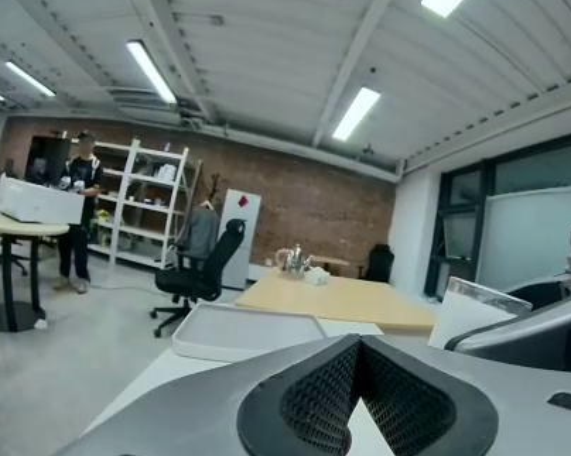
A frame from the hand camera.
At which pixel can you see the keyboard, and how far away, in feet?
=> I don't see the keyboard anywhere in the frame.
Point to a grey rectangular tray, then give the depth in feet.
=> (245, 331), 1.9 feet
